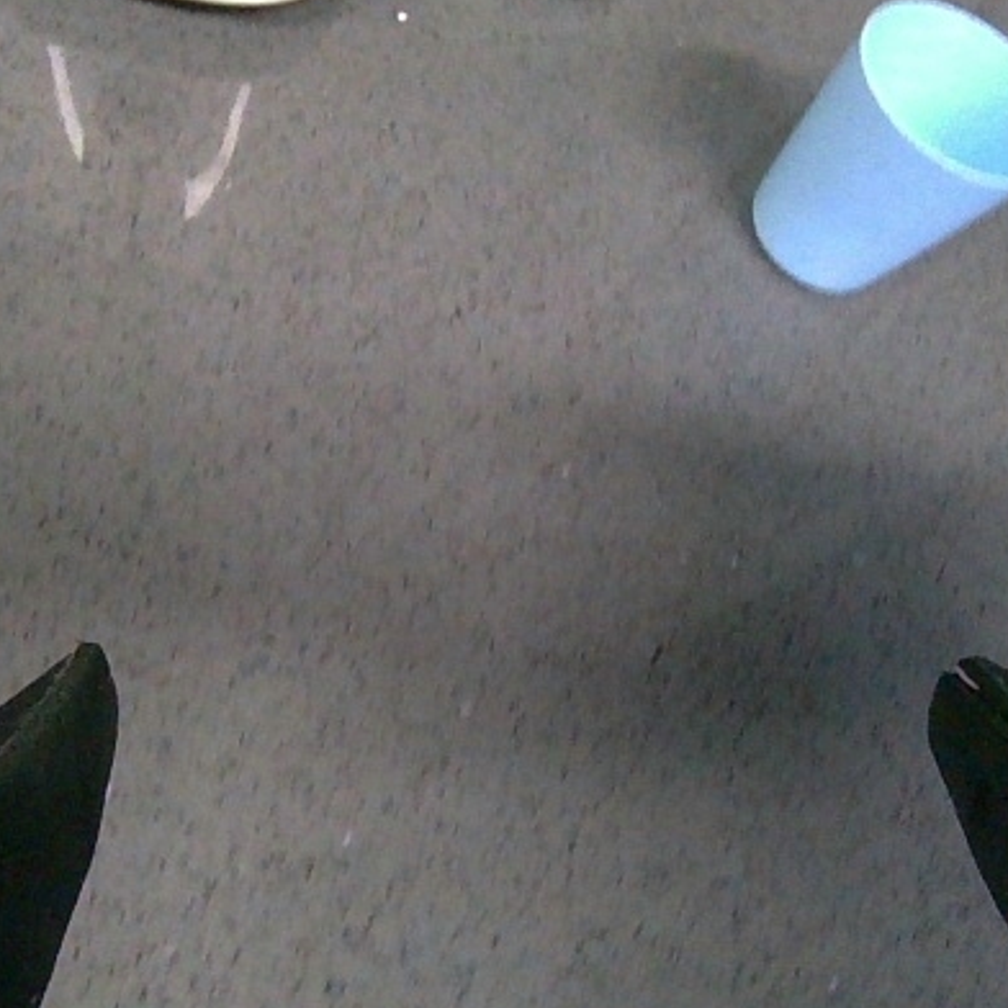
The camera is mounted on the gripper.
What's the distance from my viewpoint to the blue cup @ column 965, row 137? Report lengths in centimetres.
36.7

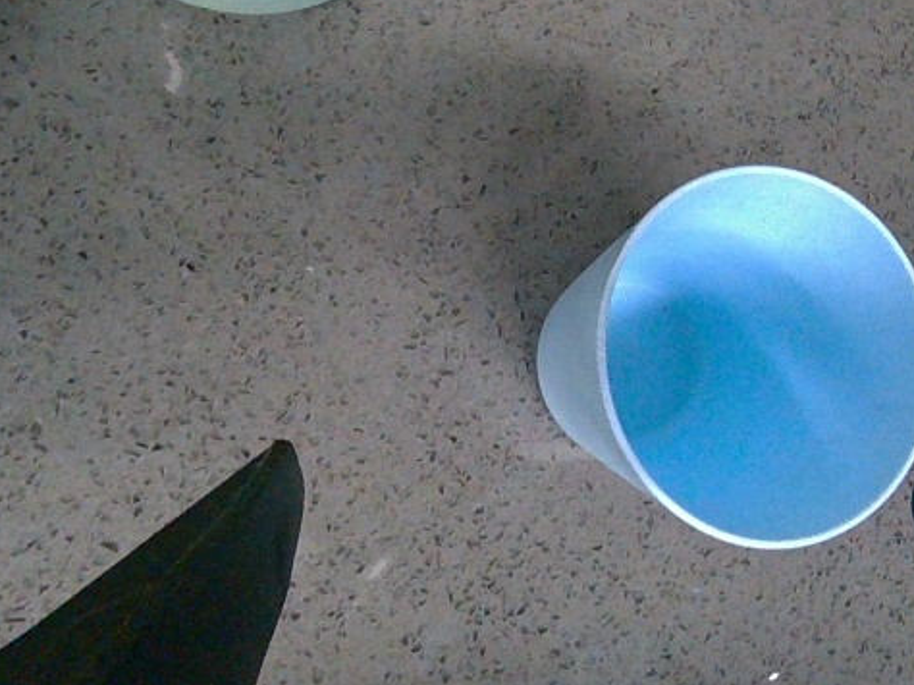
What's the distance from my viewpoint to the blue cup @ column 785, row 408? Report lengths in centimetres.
19.4

